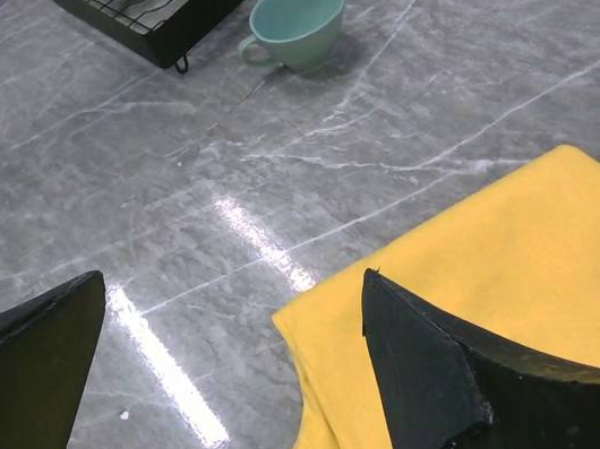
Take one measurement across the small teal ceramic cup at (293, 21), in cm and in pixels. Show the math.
Actual span ~ 9.2 cm
Edges: (250, 13), (340, 30)
Apparent span = sqrt((340 - 250)**2 + (30 - 13)**2) = 92 px
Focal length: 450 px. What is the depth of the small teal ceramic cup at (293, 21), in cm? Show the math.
Depth = focal length * actual span / apparent span = 450 * 9.2 / 92 = 45.0 cm
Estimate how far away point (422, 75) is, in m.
0.43
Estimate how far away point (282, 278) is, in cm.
37.8
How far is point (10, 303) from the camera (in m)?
0.45
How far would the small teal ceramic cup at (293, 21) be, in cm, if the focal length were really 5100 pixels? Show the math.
Depth = focal length * actual span / apparent span = 5100 * 9.2 / 92 = 510.0 cm
